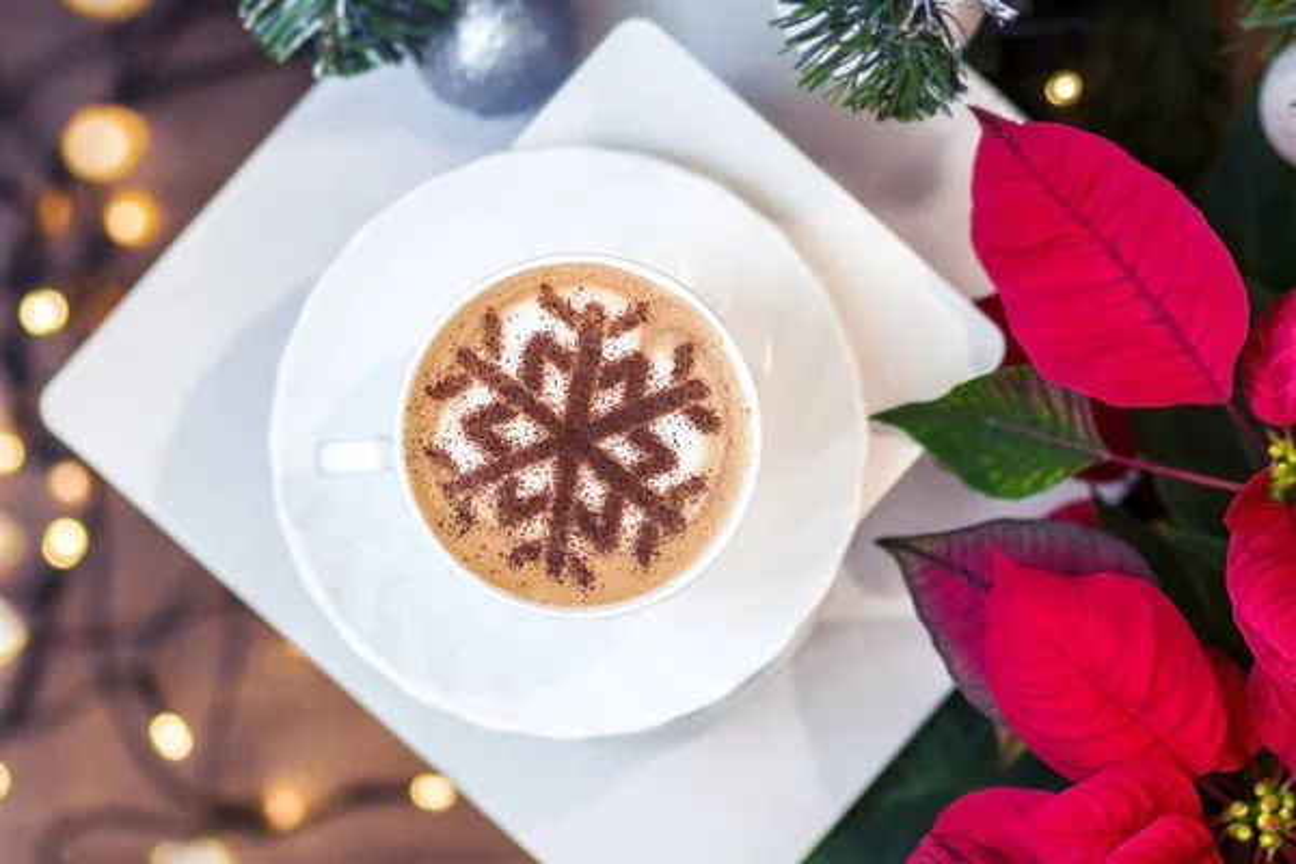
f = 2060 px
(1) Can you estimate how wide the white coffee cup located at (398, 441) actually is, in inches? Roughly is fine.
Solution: Roughly 4 inches
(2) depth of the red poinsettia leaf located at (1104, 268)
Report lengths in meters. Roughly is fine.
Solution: Roughly 0.49 meters
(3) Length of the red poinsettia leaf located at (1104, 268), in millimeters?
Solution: Roughly 93 millimeters
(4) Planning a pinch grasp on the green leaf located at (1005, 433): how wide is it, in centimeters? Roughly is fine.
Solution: Roughly 3 centimeters
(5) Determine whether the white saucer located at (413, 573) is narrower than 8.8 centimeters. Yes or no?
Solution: No
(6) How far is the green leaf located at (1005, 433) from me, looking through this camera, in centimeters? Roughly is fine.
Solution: Roughly 55 centimeters
